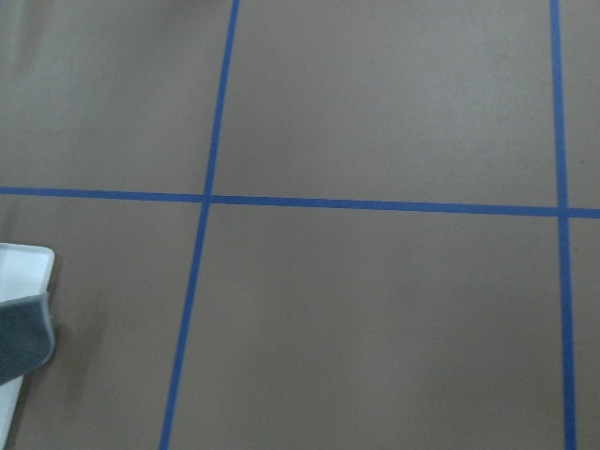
1. How much more distant than pixel (515, 350) is pixel (322, 81)? Measure in cm. A rough figure will do.
Just about 12 cm.
2. Depth of pixel (229, 141) from the viewer? Measure in cm. A rough figure will do.
I'd say 54 cm.
3. What's the distance from my viewpoint to pixel (336, 340)? Measure in cm. A rough figure will do.
Depth: 46 cm.
